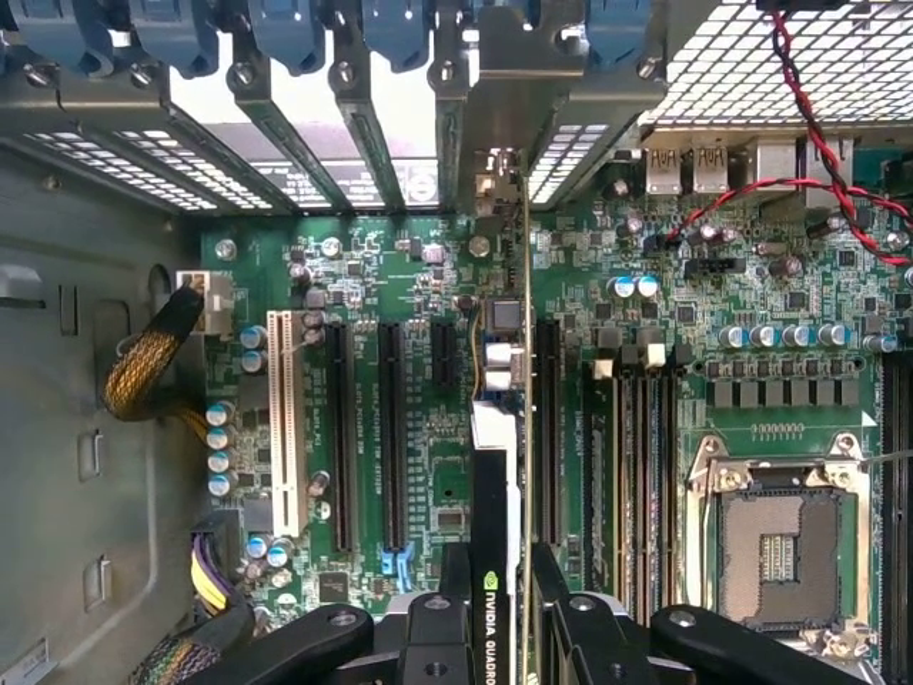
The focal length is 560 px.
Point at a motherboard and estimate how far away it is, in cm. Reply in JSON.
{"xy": [713, 286], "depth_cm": 22.6}
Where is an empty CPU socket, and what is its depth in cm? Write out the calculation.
Pixel: (776, 551)
Opposite edges: (786, 490), (786, 631)
Apparent size = 631 − 490 = 141 px
Physical size ≈ 5.9 cm
Distance from the camera = focal length × physical size ÷ apparent size = 560 × 5.9 ÷ 141 = 23.4 cm
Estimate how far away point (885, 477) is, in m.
0.230
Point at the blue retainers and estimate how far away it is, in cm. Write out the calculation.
Pixel: (286, 30)
Opposite edges: (256, 38), (324, 38)
Apparent size = 324 − 256 = 68 px
Physical size ≈ 1.2 cm
Distance from the camera = focal length × physical size ÷ apparent size = 560 × 1.2 ÷ 68 = 9.9 cm
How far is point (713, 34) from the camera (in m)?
0.128
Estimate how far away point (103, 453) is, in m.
0.169
